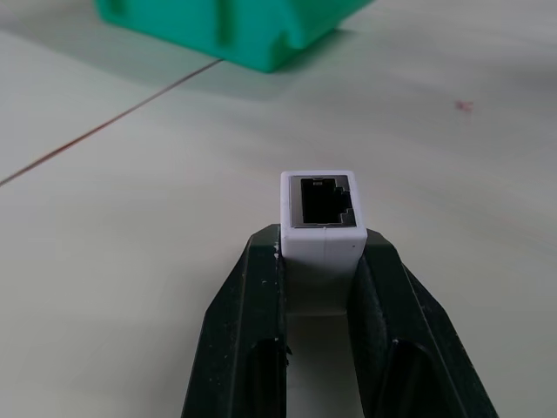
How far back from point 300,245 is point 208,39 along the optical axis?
11.8 centimeters.

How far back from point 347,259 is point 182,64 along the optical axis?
12.3 centimeters.

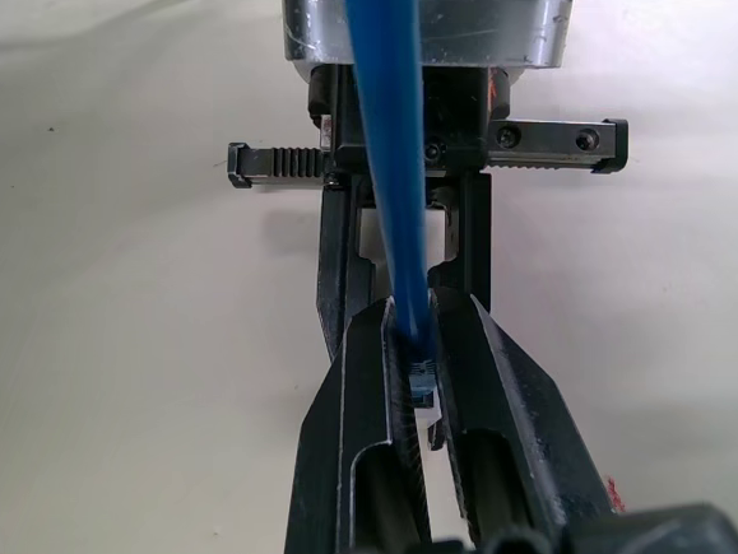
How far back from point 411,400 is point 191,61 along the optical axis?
13.0 centimeters.

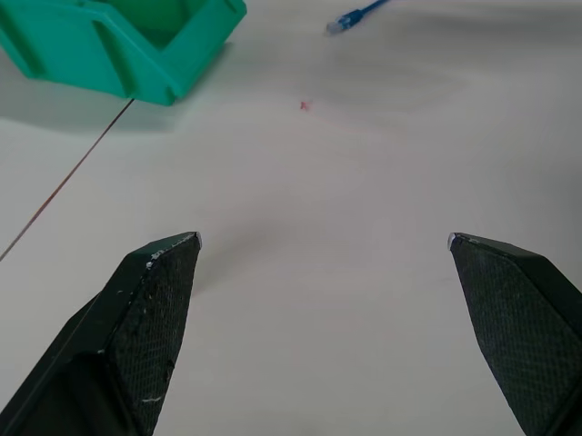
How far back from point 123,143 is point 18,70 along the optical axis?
5.4 centimeters.

